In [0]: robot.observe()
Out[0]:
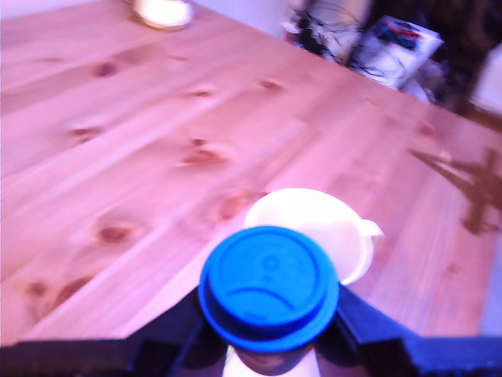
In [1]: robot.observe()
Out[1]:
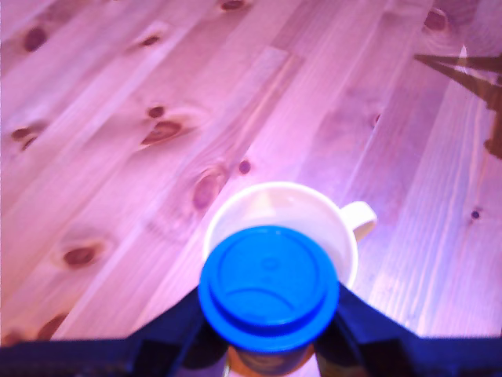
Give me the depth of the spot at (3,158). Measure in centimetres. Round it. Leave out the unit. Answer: 33
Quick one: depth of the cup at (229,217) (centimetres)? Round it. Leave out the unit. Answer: 21
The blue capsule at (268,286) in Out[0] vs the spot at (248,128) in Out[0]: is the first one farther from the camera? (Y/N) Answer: N
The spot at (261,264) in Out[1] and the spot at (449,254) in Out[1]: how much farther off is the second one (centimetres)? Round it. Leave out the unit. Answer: 18
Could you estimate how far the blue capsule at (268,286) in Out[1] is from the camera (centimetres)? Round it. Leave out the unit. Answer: 9
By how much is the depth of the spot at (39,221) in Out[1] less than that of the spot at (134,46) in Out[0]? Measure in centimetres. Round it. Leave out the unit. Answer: 25
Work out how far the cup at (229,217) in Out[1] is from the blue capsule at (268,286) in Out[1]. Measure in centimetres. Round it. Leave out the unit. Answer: 12
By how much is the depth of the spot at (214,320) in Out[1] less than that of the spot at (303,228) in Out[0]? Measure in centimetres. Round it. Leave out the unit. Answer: 20
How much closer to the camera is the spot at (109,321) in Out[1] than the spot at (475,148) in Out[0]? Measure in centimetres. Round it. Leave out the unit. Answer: 24
